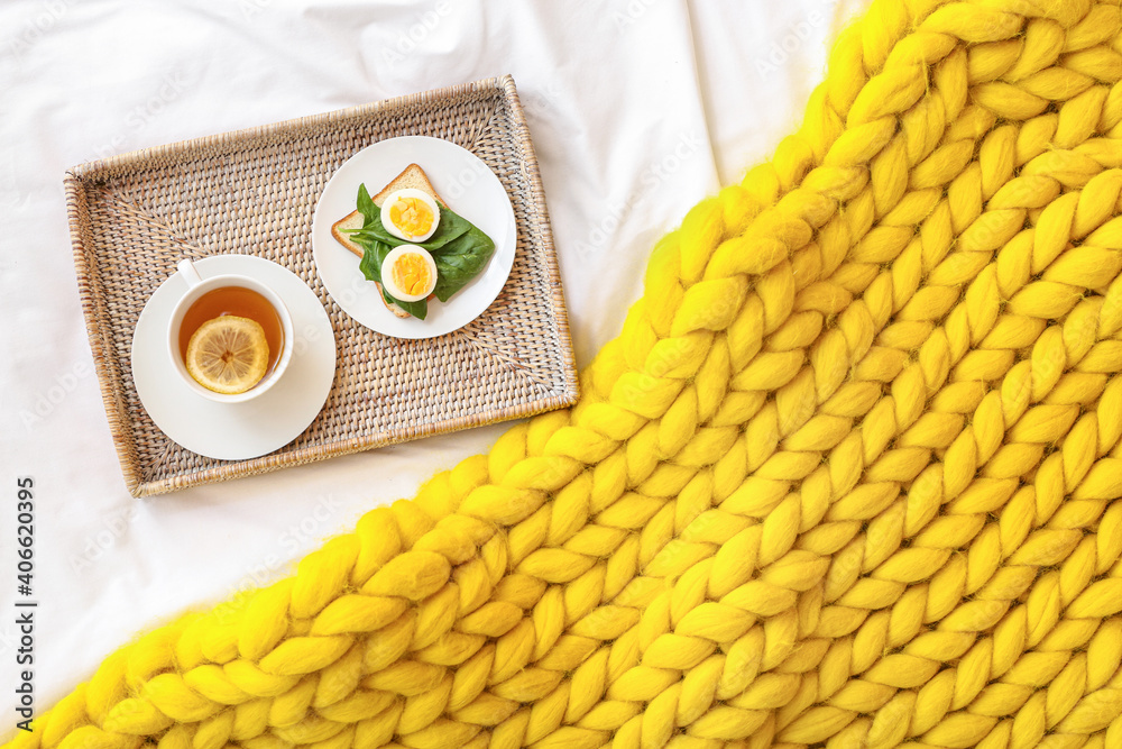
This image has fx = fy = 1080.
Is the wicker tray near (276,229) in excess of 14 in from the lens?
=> yes
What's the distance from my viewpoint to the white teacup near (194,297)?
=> around 77.5 cm
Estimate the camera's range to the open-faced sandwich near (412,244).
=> around 79.9 cm
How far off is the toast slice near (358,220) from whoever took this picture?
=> around 81.5 cm
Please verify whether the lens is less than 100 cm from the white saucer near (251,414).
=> yes
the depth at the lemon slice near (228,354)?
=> around 78.4 cm
